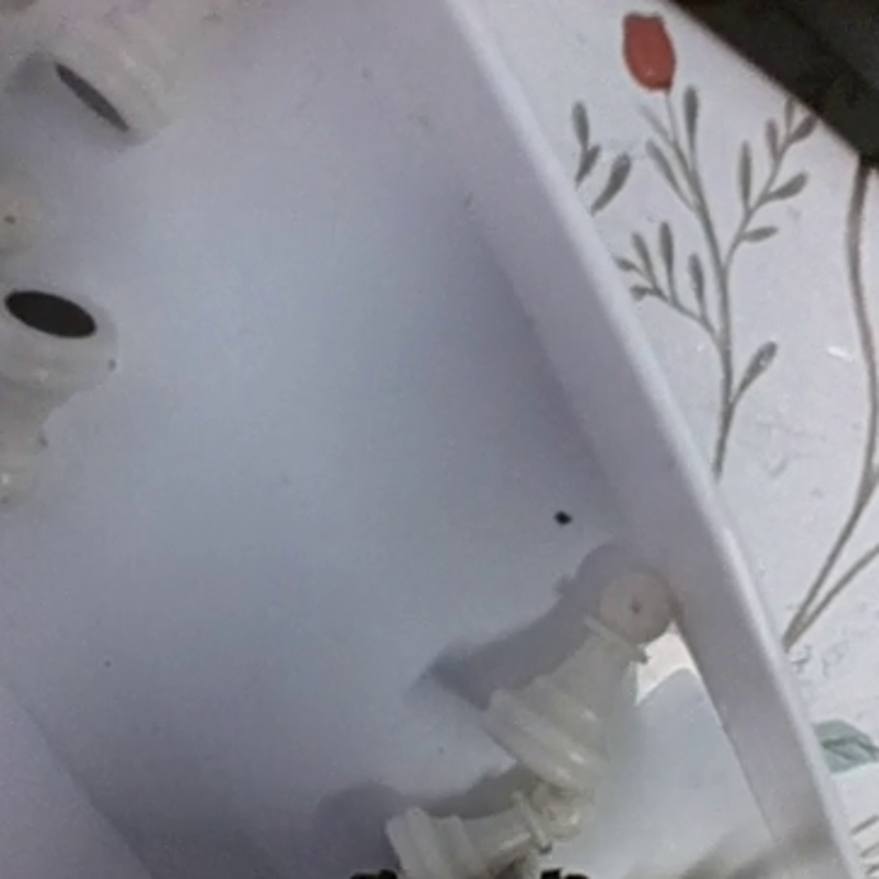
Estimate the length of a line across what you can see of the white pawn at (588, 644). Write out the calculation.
Physical span ≈ 2.5 cm
Opposite edges: (531, 770), (620, 576)
Span in pixels = √((620 − 531)² + (770 − 576)²) = 213 px
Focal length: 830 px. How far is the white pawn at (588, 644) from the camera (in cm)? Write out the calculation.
Distance = focal length × physical span ÷ span in pixels = 830 × 2.5 ÷ 213 = 9.7 cm
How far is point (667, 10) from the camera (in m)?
0.081
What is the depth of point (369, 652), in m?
0.094
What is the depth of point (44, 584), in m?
0.089
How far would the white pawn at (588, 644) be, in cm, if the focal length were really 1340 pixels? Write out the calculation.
Distance = focal length × physical span ÷ span in pixels = 1340 × 2.5 ÷ 213 = 15.7 cm
